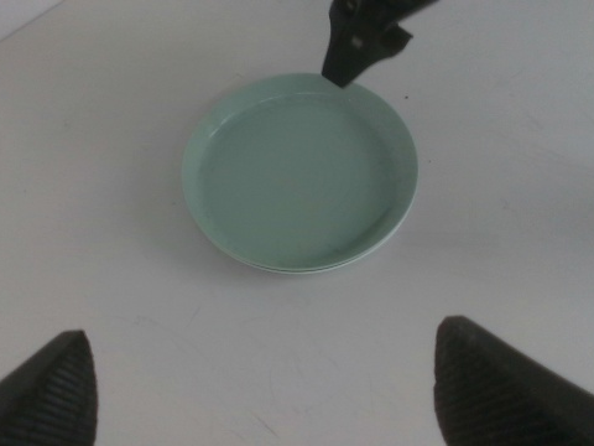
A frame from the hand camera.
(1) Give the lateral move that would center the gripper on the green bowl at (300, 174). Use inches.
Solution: Around 1.5 inches right.
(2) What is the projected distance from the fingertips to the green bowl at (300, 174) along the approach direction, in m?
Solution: Roughly 0.355 metres.
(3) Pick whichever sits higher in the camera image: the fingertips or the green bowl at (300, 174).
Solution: In the camera image, the green bowl at (300, 174) appears higher than the fingertips.
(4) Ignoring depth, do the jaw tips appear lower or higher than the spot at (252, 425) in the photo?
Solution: In the photo, the jaw tips appear higher than the spot at (252, 425).
